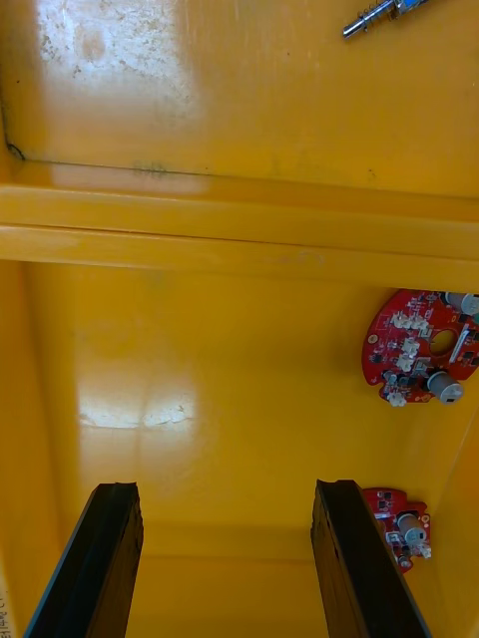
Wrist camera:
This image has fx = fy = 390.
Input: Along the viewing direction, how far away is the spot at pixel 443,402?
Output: 24.1cm.
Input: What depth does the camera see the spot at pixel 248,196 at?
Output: Roughly 17.1cm.
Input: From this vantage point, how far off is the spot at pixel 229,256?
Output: 16.3cm, roughly.
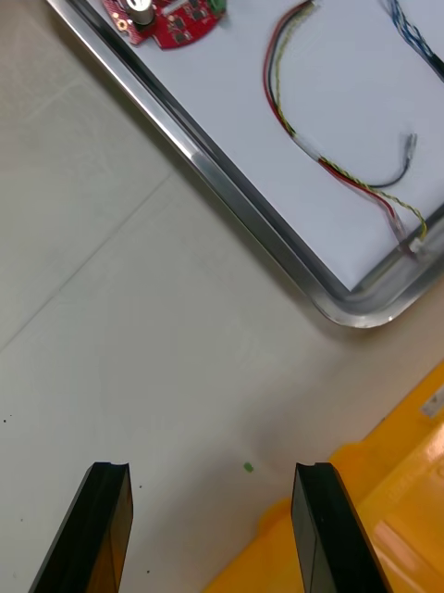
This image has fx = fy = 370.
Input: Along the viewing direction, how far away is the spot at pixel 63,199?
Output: 25.2cm.
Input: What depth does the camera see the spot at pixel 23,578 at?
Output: Roughly 26.8cm.
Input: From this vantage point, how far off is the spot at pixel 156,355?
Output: 26.2cm, roughly.
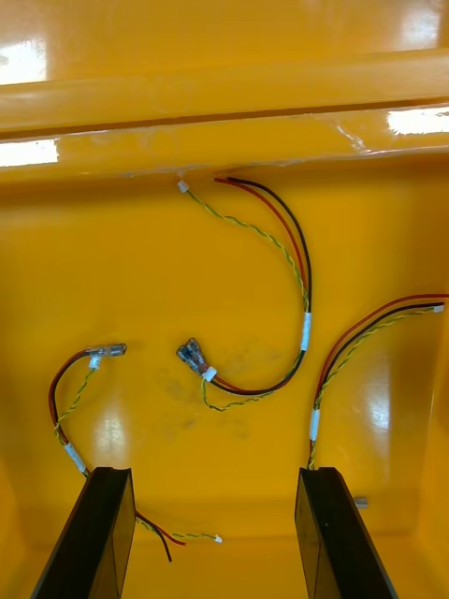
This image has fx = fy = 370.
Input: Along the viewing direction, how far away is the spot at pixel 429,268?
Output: 21.3cm.
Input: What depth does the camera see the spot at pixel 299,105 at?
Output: Roughly 12.9cm.
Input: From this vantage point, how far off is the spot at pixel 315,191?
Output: 20.0cm, roughly.
